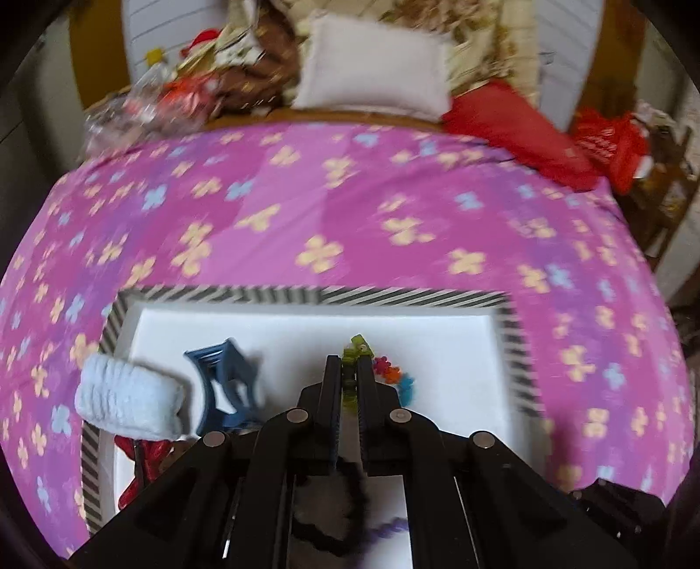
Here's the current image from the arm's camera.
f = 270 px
### Determine whether the spot at [197, 207] is positioned farther from the camera than the spot at [403, 350]. True or false?
True.

### How far is the spot at [377, 247] from me, looking through this camera?
25.8 centimeters.

### what depth is the spot at [550, 194] at
37.0 centimeters.

### In this photo, does the spot at [260, 227] lie less than 40 centimeters from the point the shot was taken from? True or false?
True.

